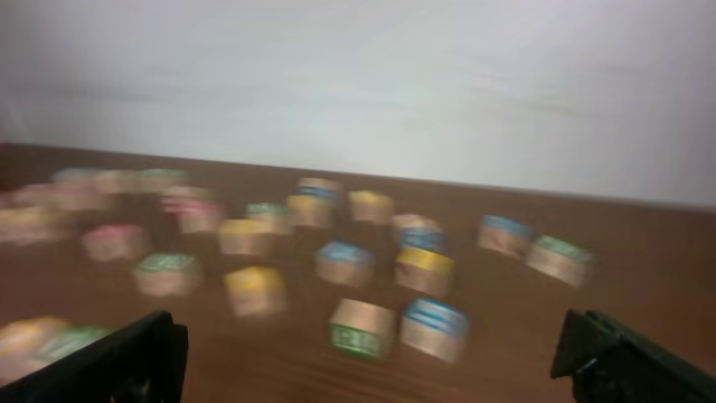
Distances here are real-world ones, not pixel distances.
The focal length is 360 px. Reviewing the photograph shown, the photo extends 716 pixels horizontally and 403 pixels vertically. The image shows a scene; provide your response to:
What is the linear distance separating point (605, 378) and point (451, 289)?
31.3 centimetres

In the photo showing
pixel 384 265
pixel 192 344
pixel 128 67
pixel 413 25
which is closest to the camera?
pixel 192 344

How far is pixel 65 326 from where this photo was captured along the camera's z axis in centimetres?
33.8

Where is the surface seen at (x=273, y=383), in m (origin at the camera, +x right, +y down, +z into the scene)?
(-0.064, 0.143, 0.283)

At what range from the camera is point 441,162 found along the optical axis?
2.010 feet

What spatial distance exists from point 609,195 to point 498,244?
268 mm

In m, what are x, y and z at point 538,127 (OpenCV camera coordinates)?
(0.279, -0.111, 0.548)

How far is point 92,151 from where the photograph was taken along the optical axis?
777 mm

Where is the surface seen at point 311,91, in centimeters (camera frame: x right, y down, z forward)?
(-7.3, -18.4, 61.2)

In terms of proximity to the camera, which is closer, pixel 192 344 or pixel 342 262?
pixel 192 344

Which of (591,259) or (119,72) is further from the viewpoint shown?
(119,72)

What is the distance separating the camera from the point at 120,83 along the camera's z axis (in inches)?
27.66

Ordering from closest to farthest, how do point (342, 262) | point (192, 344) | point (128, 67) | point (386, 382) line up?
point (192, 344), point (386, 382), point (342, 262), point (128, 67)

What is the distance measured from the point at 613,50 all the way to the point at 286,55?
47.4 cm

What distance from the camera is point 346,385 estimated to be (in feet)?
0.919

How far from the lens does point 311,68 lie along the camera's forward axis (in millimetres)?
595

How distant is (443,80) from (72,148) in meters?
0.811

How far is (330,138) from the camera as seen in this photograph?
643mm

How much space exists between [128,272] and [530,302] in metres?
0.434

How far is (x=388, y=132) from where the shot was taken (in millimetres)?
611

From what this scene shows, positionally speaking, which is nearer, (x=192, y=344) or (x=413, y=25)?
(x=192, y=344)

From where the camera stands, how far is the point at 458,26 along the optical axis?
51.4 cm

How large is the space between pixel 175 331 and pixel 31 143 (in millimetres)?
1043
